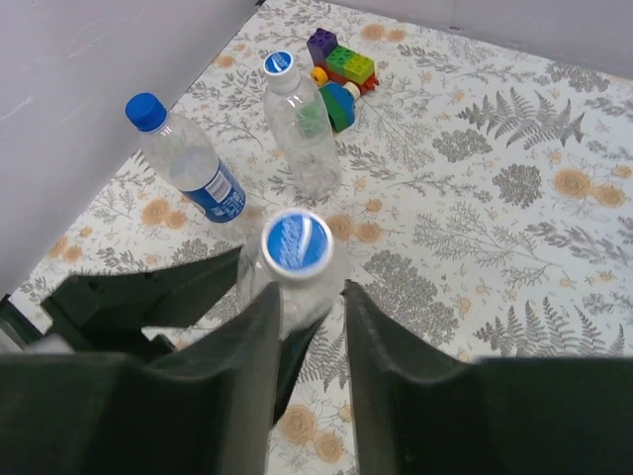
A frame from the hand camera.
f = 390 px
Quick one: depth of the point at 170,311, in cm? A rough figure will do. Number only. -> 20
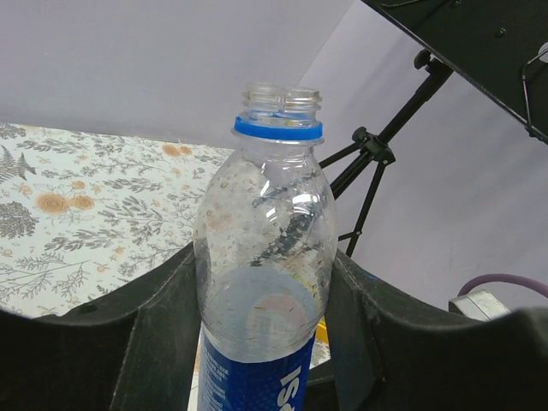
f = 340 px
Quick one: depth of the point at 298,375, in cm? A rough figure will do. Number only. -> 13
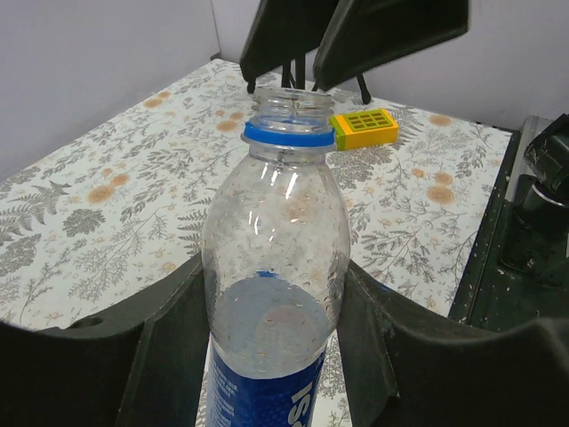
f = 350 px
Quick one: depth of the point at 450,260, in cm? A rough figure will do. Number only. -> 44
